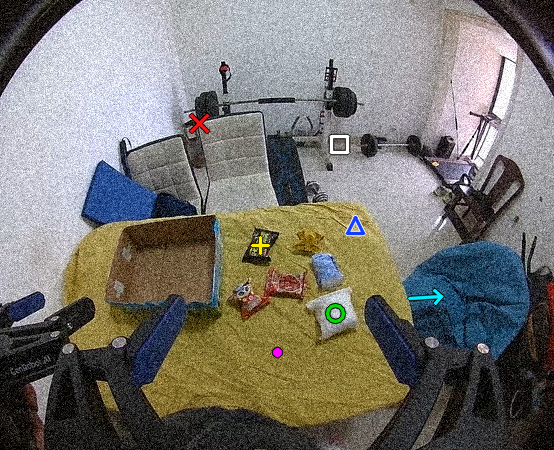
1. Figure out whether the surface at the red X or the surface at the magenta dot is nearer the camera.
the surface at the magenta dot
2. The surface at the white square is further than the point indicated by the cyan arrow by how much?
1684 mm
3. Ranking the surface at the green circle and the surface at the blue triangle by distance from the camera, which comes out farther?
the surface at the blue triangle
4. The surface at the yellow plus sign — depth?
637 mm
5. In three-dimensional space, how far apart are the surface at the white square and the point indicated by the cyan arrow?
2185 mm
